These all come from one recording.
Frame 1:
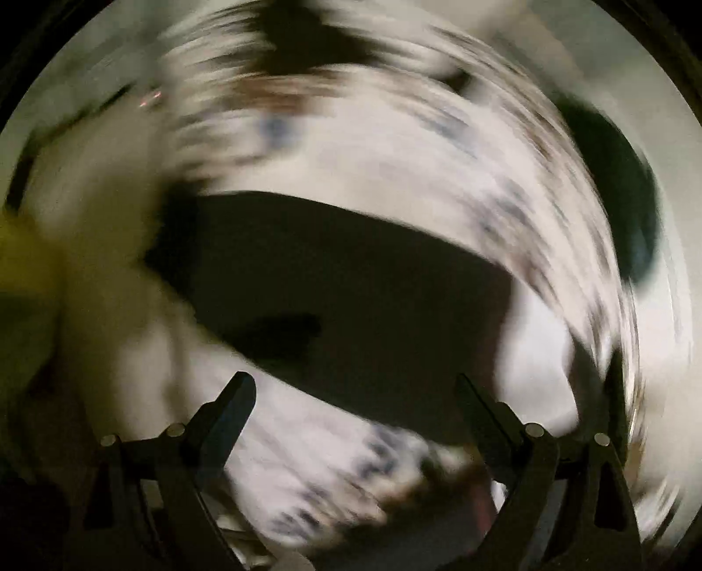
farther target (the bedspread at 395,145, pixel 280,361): bedspread at 395,145
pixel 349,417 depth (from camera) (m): 0.193
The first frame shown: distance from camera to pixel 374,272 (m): 0.207
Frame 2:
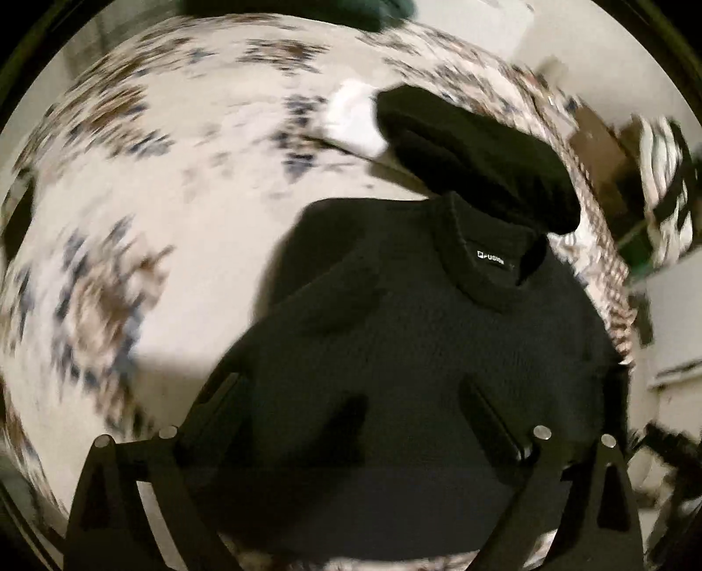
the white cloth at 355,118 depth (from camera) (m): 0.295
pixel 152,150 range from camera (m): 0.249
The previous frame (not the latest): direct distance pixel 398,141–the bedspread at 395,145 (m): 0.009
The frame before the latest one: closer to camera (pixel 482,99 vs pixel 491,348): pixel 491,348
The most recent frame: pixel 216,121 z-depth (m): 0.281
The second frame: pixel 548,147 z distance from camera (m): 0.301
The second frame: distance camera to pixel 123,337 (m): 0.185
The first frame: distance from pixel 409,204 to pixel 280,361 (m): 0.163
